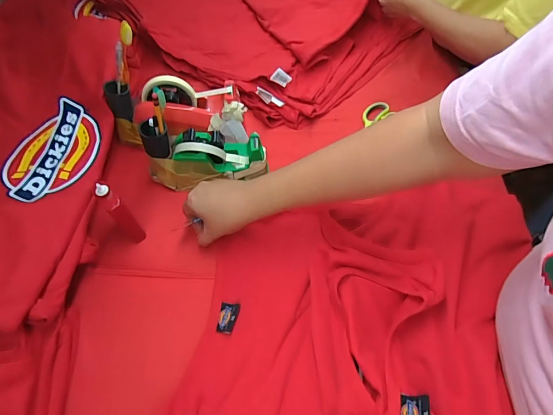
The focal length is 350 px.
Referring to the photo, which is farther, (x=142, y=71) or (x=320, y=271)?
(x=142, y=71)

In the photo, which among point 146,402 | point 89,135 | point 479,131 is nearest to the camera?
point 479,131

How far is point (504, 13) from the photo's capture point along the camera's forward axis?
0.598m

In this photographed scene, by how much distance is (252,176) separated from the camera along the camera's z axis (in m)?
0.584

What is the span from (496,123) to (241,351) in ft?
1.242

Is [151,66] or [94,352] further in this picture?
[151,66]

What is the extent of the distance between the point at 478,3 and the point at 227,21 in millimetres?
526

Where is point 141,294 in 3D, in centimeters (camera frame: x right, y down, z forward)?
(-19.4, 12.5, 50.7)

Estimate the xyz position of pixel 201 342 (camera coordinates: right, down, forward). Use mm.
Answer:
(-99, 177, 464)

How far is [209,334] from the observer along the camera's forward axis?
18.49 inches

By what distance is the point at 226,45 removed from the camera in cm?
78.7

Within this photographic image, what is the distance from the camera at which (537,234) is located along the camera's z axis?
20.31 inches

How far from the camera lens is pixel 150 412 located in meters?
0.433

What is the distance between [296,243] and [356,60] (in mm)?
458

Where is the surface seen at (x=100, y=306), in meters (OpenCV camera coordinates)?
(-0.246, 0.138, 0.493)

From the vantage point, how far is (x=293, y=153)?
66.5cm

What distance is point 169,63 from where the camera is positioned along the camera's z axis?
0.787m

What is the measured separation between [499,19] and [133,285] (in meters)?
0.744

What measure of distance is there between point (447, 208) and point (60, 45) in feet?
2.332

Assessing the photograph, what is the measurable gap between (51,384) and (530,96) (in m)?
0.555

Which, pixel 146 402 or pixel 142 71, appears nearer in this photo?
pixel 146 402

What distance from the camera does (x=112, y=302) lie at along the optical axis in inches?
19.63

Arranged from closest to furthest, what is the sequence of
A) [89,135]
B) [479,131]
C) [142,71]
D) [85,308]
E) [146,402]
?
1. [479,131]
2. [146,402]
3. [85,308]
4. [89,135]
5. [142,71]
